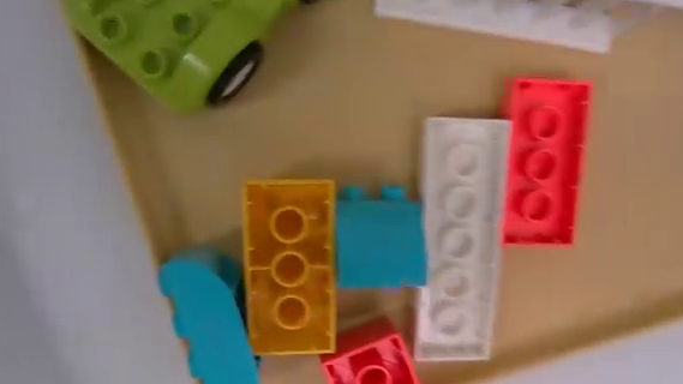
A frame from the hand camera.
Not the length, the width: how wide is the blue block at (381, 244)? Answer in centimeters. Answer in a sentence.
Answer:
Measured across, the blue block at (381, 244) comes to 3.1 cm.
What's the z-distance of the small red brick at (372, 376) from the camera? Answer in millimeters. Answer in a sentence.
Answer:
In this image, the depth of the small red brick at (372, 376) is roughly 187 mm.
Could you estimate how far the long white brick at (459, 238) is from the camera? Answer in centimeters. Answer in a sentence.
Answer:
From where the picture was taken, the long white brick at (459, 238) is about 18.5 cm away.
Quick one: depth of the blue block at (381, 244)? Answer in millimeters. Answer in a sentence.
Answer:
Along the camera's viewing axis, the blue block at (381, 244) is 165 mm out.
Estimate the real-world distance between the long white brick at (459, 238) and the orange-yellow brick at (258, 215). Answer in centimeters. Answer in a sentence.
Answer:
The long white brick at (459, 238) and the orange-yellow brick at (258, 215) are 7.8 cm apart.
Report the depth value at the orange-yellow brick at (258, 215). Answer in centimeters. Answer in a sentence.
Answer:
The range from the camera to the orange-yellow brick at (258, 215) is 16.9 cm.
